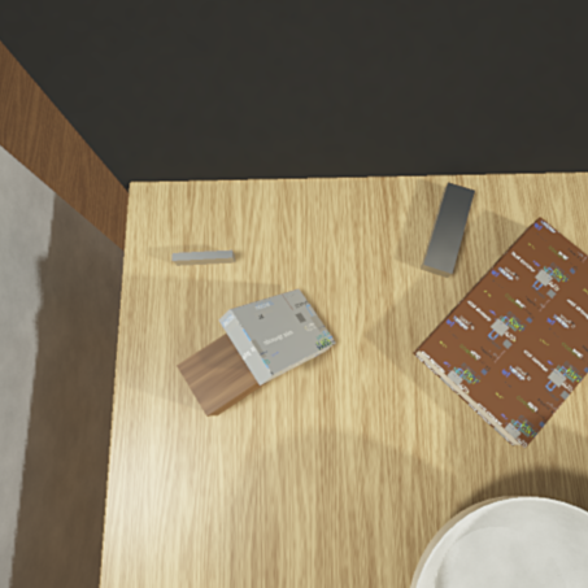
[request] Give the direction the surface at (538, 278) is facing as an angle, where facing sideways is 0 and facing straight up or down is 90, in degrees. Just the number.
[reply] 90
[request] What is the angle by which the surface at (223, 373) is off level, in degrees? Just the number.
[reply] 0
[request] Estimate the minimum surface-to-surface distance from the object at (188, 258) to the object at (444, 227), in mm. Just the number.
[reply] 191
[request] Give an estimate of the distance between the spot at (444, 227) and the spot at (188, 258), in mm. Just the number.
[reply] 260
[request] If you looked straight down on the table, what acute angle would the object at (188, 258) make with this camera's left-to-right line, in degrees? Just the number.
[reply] 2
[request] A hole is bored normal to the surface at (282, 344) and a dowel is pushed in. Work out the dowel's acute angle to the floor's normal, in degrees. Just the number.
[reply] 50
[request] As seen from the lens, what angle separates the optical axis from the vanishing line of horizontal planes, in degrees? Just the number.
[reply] 77
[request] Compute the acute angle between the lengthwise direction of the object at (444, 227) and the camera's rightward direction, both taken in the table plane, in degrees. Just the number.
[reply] 71
